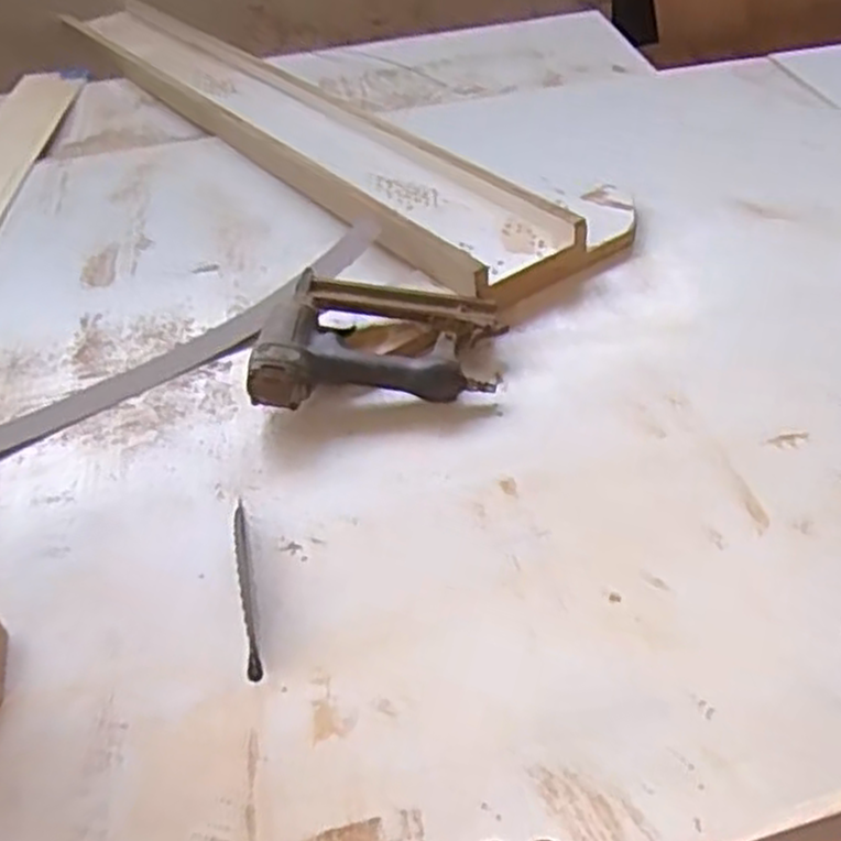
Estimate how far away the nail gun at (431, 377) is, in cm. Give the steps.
Endpoints: (254, 342), (497, 384)
Actual size ≈ 24.3 cm
Apparent size = √((497 − 254)² + (384 − 342)²) = 247 px
Focal length ≈ 860 px
Depth = focal length × actual size ÷ apparent size = 860 × 24.3 ÷ 247 = 84.6 cm
